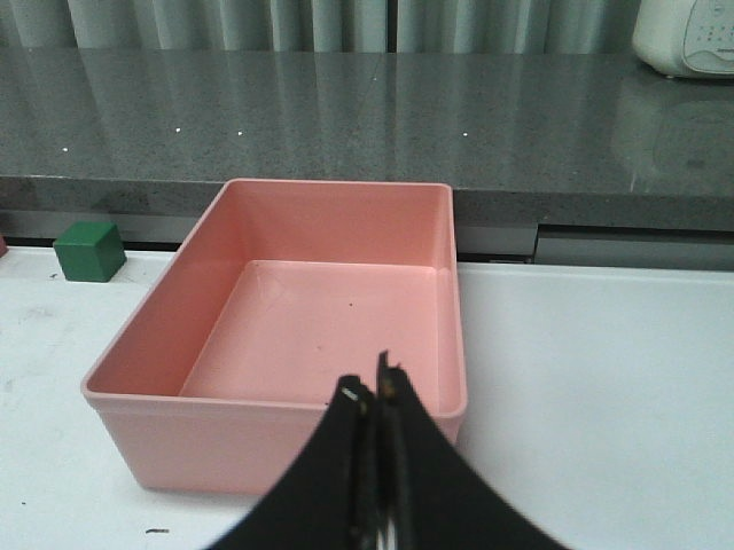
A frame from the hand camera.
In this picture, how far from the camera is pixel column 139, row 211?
about 65.4 centimetres

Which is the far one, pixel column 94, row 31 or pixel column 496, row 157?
pixel column 94, row 31

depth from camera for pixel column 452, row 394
about 38.2 centimetres

